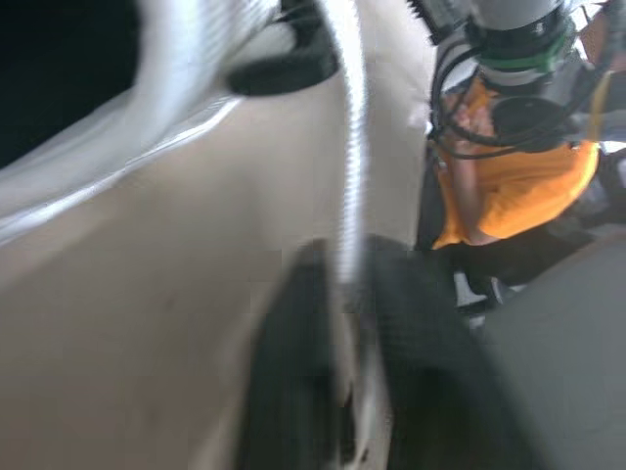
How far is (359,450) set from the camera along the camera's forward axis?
70 mm

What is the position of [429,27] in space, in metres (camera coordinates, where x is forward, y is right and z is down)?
(0.158, 0.047, -0.087)

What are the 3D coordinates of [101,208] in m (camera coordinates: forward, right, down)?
(0.098, -0.056, -0.007)

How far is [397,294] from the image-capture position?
72 millimetres

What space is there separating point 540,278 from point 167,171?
0.675 ft

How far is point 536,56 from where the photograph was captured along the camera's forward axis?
250mm

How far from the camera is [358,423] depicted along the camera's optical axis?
0.074 metres

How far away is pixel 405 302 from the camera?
0.071m

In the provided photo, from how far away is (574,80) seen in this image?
272 mm

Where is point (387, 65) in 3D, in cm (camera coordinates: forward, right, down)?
(30.3, 5.7, -13.6)

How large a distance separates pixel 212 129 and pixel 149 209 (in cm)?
4.6

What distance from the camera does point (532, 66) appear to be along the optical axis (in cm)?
25.6

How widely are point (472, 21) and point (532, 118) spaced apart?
0.092 metres

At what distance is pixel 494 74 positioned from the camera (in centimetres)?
27.4

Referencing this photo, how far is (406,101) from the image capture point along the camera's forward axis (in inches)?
12.10
